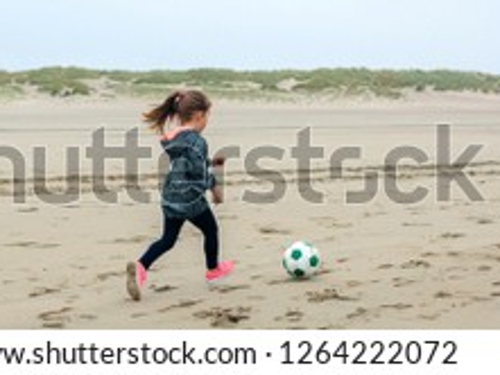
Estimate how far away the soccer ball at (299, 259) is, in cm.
625.8
